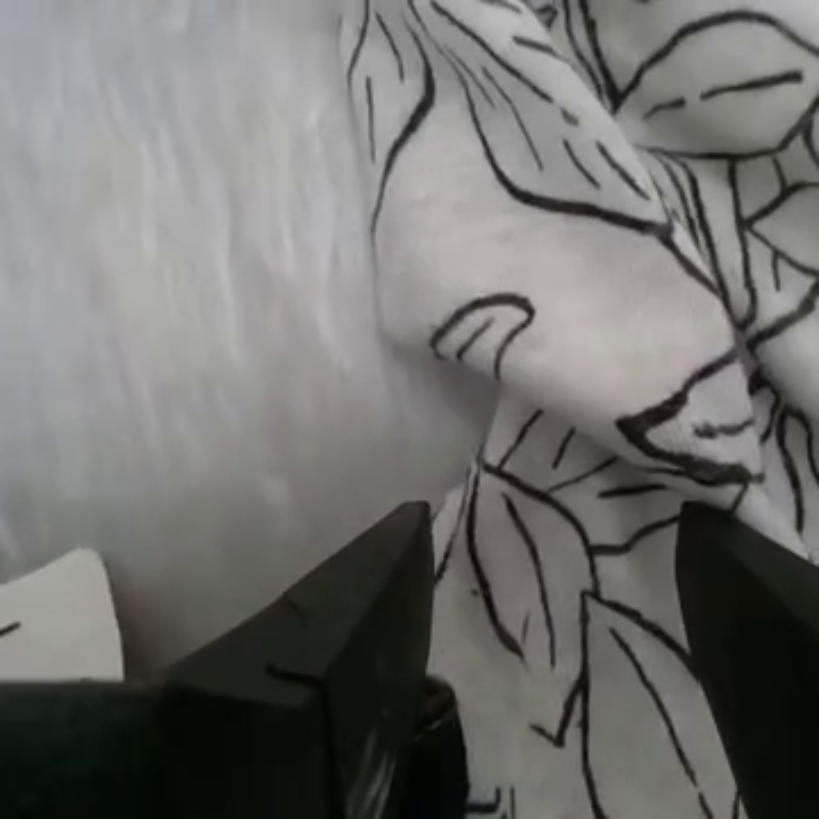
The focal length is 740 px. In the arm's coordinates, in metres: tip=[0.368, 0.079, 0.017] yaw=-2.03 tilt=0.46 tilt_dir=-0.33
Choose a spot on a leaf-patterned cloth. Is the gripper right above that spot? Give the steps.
Leaf-patterned cloth: at (795, 230)
Going straight down, the gripper lands at: (552, 535)
Error right in the image ≈ 0.040 m
Error up in the image ≈ 0.049 m
Image right, in the arm's axes = (cos(yaw), sin(yaw)) = (cos(-2.03), sin(-2.03)) = (-0.443, -0.896)
Image up, in the arm's axes = (-sin(yaw), cos(yaw)) = (0.896, -0.443)
Move = error right × image right + error up × image up = 0.040 × (-0.443, -0.896) + 0.049 × (0.896, -0.443) = (0.026, -0.058) m
New position = tip + move = (0.368, 0.079) + (0.026, -0.058) = (0.394, 0.021) m
Length of the move = √(0.026² + (-0.058)²) = 0.064 m
Lined up (within 0.02 m)? 0.064 ≥ 0.02, so no
